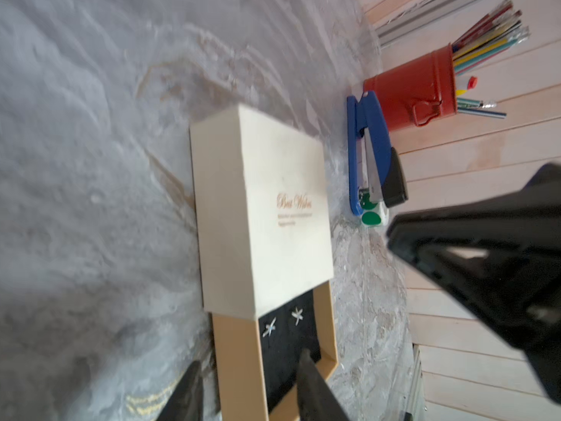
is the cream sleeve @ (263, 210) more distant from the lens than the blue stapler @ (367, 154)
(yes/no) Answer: No.
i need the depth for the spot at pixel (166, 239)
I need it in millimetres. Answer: Roughly 116 mm.
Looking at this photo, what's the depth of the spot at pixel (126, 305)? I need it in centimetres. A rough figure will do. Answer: Roughly 10 cm.
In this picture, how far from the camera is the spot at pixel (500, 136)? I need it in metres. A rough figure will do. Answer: Roughly 0.60 m.
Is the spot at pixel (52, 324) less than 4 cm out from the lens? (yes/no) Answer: No.
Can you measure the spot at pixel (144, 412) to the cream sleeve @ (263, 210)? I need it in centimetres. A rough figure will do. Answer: Roughly 10 cm.
